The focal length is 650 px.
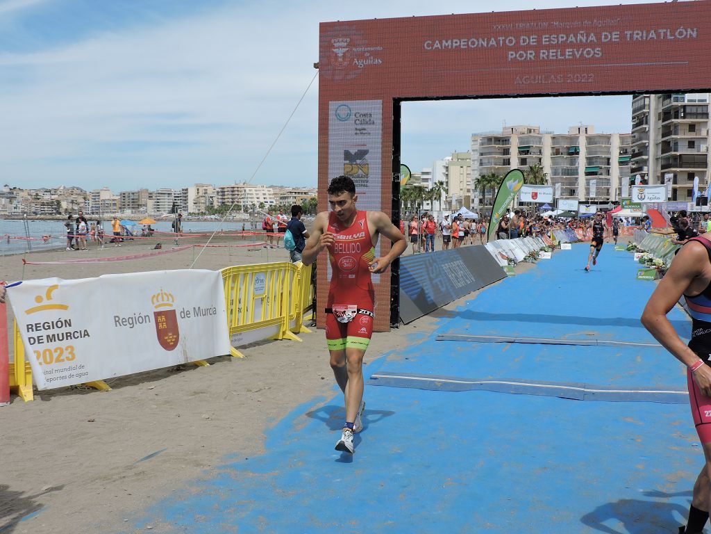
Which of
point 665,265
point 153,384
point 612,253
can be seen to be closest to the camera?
point 153,384

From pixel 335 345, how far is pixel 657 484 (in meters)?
2.52

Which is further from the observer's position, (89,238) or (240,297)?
(89,238)

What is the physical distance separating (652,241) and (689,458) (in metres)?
28.0

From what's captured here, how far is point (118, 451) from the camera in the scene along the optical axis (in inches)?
199

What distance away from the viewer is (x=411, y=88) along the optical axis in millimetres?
10523

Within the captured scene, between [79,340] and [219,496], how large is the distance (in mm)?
3391

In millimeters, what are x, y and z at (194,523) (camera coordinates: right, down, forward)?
(-921, 1466, 3717)

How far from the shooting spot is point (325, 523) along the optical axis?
3717 millimetres

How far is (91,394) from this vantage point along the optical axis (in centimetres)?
675

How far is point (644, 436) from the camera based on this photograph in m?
5.32

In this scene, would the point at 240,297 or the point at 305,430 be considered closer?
the point at 305,430

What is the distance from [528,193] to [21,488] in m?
47.1

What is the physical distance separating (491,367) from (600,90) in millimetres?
4690

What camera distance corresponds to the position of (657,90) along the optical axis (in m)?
9.59

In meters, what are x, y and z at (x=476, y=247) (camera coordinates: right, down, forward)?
(3.95, -0.64, 21.12)

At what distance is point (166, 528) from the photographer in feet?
11.9

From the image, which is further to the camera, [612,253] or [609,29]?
[612,253]

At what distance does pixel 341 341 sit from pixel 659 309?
2839 mm

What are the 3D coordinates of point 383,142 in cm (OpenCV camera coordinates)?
(46, -205, 1073)

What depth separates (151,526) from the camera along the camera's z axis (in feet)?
12.0

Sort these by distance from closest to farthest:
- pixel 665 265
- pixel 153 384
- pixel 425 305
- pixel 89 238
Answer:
1. pixel 153 384
2. pixel 425 305
3. pixel 665 265
4. pixel 89 238

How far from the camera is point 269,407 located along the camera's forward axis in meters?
6.32
